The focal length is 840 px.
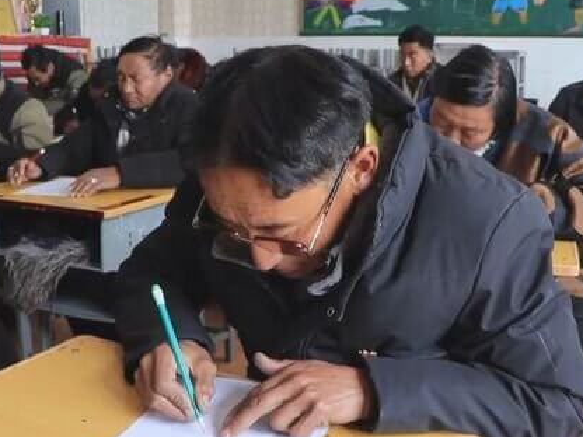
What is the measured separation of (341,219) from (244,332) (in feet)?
0.94

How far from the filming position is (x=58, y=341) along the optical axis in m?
3.25

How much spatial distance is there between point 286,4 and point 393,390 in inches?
250

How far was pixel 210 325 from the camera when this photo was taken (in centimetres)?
167

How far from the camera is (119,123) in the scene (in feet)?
9.86

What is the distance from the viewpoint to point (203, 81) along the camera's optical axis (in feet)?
3.10

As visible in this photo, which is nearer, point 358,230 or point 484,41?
point 358,230

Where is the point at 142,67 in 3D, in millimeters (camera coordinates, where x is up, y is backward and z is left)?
(527, -2910, 522)

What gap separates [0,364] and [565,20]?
16.8 feet

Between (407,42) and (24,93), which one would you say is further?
(407,42)

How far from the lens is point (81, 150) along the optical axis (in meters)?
3.08

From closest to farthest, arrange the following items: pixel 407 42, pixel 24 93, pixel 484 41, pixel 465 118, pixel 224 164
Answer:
pixel 224 164, pixel 465 118, pixel 24 93, pixel 407 42, pixel 484 41

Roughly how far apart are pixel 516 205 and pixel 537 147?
4.40 ft

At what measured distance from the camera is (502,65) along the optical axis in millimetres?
2170

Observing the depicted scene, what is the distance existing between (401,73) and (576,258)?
3.09 meters

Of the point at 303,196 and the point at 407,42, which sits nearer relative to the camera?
the point at 303,196

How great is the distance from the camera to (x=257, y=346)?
1.19 meters

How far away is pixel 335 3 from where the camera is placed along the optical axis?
6738 mm

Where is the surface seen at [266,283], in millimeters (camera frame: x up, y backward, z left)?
(-86, -1109, 33)

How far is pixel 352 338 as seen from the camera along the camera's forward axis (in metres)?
1.06

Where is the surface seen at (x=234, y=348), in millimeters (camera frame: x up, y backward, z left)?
(-496, -3204, 218)

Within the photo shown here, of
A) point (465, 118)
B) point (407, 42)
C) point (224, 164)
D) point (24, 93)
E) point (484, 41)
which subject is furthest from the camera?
point (484, 41)

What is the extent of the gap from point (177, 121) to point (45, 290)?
766 mm
